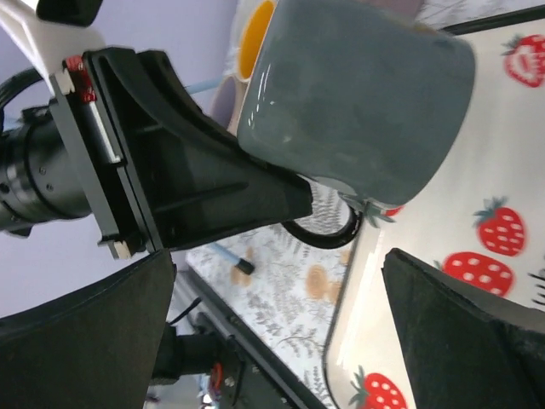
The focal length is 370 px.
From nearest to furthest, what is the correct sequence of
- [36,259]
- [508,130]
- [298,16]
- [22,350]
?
[22,350]
[298,16]
[508,130]
[36,259]

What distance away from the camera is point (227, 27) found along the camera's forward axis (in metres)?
0.838

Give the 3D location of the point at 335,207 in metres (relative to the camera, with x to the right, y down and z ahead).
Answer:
(0.071, 0.003, 0.418)

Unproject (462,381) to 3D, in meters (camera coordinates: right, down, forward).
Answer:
(0.044, 0.041, 0.083)

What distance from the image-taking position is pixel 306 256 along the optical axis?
0.448m

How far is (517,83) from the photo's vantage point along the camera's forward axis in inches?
10.23

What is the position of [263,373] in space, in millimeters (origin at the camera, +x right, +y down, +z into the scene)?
(-12, 227, 490)

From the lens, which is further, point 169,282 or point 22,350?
point 169,282

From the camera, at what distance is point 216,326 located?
0.631 metres

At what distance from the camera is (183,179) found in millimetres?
187

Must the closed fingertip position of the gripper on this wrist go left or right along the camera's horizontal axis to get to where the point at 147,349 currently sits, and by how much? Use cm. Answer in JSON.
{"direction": "left", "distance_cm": 4.2}

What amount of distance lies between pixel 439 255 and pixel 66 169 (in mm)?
267

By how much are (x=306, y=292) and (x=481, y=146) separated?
9.90 inches

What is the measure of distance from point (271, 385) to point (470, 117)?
0.385m

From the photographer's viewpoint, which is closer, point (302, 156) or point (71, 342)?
point (71, 342)

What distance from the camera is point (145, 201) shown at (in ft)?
0.581

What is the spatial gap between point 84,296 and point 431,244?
27.4 cm

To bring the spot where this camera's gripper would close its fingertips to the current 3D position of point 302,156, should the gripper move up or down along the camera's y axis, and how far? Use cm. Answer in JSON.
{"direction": "up", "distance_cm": 4.1}

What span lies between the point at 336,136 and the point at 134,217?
110 mm

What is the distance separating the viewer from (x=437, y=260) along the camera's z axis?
29.4 cm

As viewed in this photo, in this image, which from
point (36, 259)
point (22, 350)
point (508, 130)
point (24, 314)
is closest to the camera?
point (22, 350)

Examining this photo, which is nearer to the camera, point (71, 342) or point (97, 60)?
point (71, 342)

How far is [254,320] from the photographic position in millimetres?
532

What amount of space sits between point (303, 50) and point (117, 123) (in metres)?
0.089

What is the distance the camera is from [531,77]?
9.93 inches

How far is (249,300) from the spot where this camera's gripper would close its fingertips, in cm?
42.6

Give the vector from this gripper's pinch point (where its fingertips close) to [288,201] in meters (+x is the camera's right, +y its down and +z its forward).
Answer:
(0.006, -0.022, 0.039)
